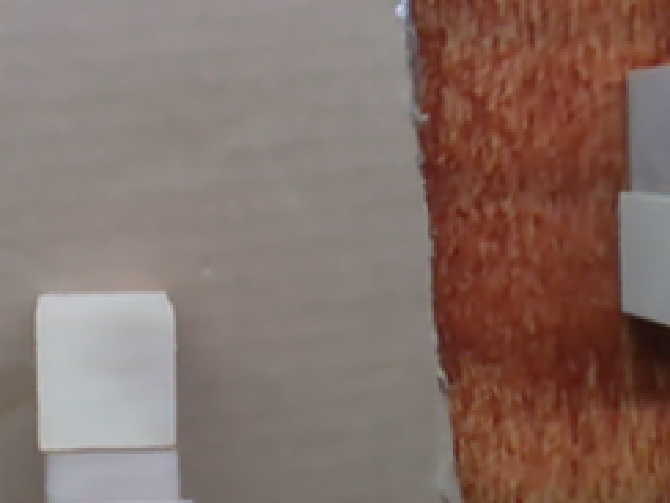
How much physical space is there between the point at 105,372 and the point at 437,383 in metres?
0.090

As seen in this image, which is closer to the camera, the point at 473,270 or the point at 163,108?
the point at 163,108

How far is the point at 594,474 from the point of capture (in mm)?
327

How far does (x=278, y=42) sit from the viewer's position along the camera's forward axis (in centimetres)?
29.4

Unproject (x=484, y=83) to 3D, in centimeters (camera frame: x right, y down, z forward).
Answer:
(3.6, -4.1, 31.3)

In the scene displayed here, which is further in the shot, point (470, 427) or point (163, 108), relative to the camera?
point (470, 427)

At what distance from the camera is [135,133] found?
0.288m

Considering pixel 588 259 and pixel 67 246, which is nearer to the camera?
pixel 67 246

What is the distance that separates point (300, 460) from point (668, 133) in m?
0.115

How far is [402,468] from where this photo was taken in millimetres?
311

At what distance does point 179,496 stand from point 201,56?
101 millimetres

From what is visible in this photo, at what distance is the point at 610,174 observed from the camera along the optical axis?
321 millimetres

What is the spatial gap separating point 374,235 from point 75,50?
0.084 meters

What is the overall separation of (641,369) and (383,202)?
3.13 inches

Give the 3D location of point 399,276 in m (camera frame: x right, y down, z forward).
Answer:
(0.015, 0.006, 0.307)

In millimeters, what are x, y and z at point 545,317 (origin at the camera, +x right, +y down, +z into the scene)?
(51, 16, 321)

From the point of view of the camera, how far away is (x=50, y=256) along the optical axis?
0.286 meters

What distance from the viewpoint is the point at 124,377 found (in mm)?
260

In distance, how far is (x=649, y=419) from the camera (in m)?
0.328

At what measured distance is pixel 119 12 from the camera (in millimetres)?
284

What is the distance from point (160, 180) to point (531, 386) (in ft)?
0.351
